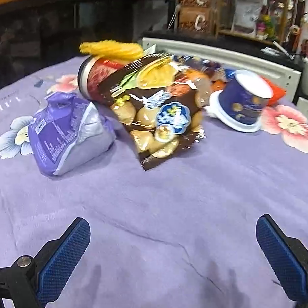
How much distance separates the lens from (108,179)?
21.2cm

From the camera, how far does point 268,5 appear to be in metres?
0.751

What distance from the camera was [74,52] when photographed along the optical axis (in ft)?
4.596

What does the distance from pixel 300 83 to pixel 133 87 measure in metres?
0.821

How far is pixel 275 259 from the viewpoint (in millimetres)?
78

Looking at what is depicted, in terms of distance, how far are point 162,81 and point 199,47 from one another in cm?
74.3

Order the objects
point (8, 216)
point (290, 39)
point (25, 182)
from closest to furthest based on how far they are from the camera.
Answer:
1. point (8, 216)
2. point (25, 182)
3. point (290, 39)

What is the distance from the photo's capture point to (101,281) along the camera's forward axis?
0.431ft

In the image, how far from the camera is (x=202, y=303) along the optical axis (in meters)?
0.115

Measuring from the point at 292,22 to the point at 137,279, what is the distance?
49.99 inches

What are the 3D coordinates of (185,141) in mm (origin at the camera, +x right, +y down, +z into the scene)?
(35, -14, 232)

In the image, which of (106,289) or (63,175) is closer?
(106,289)

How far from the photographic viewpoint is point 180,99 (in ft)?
0.771

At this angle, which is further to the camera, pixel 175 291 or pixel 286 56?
pixel 286 56

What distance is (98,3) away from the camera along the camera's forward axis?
1.288m

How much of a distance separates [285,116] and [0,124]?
0.544 m

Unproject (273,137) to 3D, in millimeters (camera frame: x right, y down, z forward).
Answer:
(181, -26, 277)

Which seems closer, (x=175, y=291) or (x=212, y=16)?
(x=175, y=291)

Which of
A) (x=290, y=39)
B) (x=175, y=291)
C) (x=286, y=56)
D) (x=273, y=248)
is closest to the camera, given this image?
(x=273, y=248)

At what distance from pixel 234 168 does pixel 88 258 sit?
0.591 ft

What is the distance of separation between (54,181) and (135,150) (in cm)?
10.3

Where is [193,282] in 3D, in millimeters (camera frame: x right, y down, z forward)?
(27, 95, 129)

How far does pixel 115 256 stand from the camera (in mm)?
148
